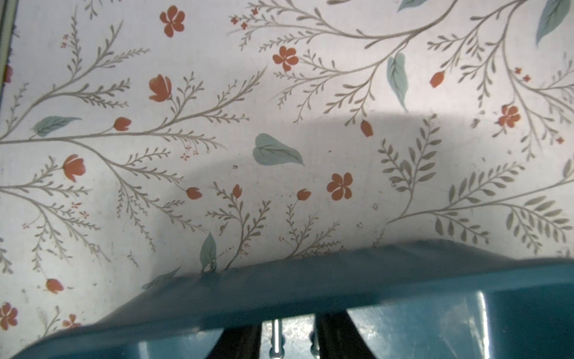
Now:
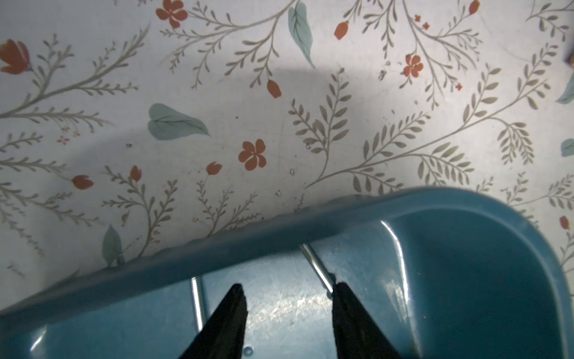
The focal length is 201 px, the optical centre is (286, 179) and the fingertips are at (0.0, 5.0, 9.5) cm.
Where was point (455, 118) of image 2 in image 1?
[553, 171]
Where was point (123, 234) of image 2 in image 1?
[219, 242]
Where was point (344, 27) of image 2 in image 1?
[440, 76]
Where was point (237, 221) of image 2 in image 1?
[318, 246]
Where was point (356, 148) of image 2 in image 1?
[442, 191]
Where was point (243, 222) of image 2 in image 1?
[324, 247]
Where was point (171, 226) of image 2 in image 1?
[259, 241]
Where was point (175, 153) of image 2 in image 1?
[272, 177]
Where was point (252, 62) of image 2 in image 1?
[350, 103]
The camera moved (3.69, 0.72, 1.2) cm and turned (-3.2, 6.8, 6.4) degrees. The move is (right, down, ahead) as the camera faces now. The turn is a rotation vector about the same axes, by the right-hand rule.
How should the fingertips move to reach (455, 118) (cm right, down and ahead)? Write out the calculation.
Match in image 1: (553, 171)
Lens distortion: small
Without the rotation = (553, 171) rotated by (3.2, -6.8, -6.4) degrees = (495, 137)
Parallax in x = 495 - 455 = 40 px
Pixels from centre = 495 - 286 = 209 px
Depth = (focal length × move right - pixels from centre × move ahead) / parallax = (201 × 3.69 - 209 × 1.2) / 40 = (741.69 - 250.8) / 40 = 490.89 / 40 = 12.3 cm
Right of the camera ≈ 10.4 cm
Down from the camera ≈ -3.5 cm
From the fingertips = (right, down, depth) - fingertips = (10.4, -3.5, 12.3) - (0.0, 5.0, 9.5) = (10.4, -8.5, 2.8) cm
Would the fingertips close on that exact spot? no
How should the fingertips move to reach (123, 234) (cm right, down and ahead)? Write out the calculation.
Match in image 1: (219, 242)
Lens distortion: small
Without the rotation = (219, 242) rotated by (3.2, -6.8, -6.4) degrees = (200, 241)
Parallax in x = 200 - 123 = 77 px
Pixels from centre = 200 - 286 = -86 px
Depth = (focal length × move right - pixels from centre × move ahead) / parallax = (201 × 3.69 - (-86) × 1.2) / 77 = (741.69 - (-103.2)) / 77 = 844.89 / 77 = 11.0 cm
Right of the camera ≈ -8.9 cm
Down from the camera ≈ 2.8 cm
From the fingertips = (right, down, depth) - fingertips = (-8.9, 2.8, 11.0) - (0.0, 5.0, 9.5) = (-8.9, -2.2, 1.5) cm
Would the fingertips close on that exact spot? no
